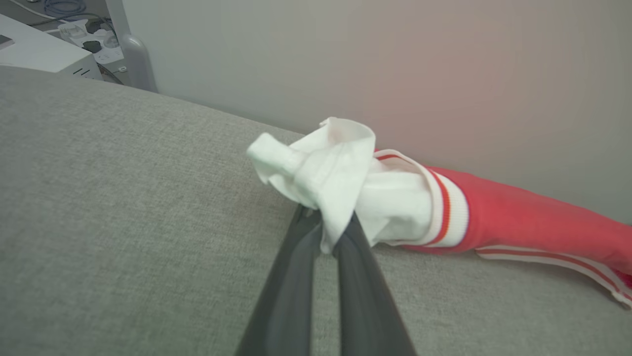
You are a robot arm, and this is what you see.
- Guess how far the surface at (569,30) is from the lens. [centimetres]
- About 25.7 cm.
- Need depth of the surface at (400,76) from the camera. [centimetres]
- About 32.6 cm.
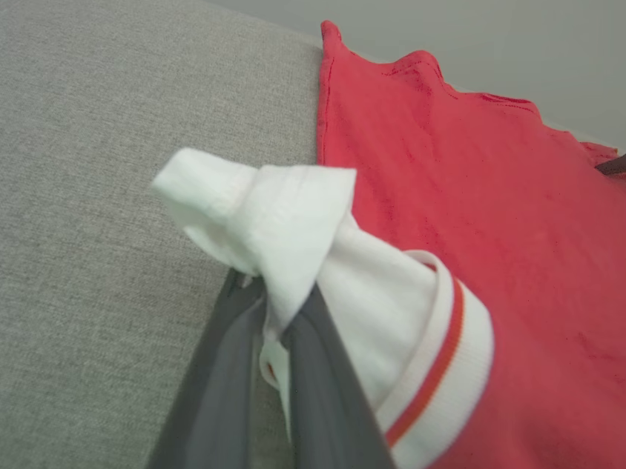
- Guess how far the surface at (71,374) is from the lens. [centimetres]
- About 10.5 cm.
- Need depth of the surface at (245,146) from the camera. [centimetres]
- About 19.0 cm.
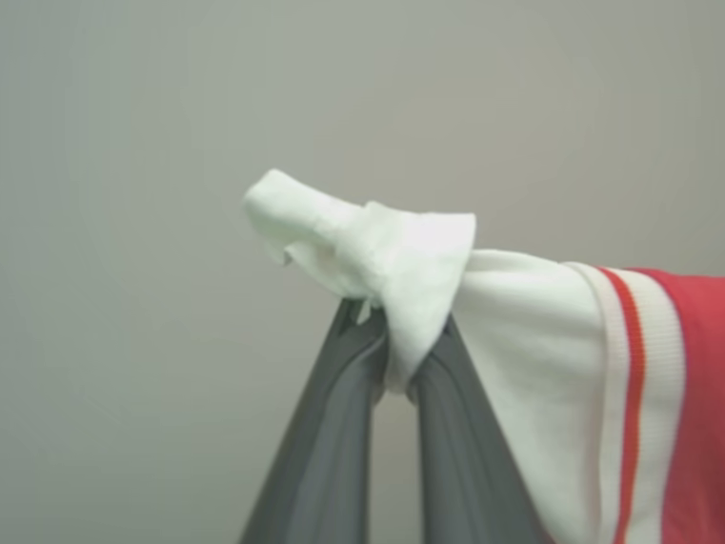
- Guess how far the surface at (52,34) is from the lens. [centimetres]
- About 34.4 cm.
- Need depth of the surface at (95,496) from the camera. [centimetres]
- About 47.6 cm.
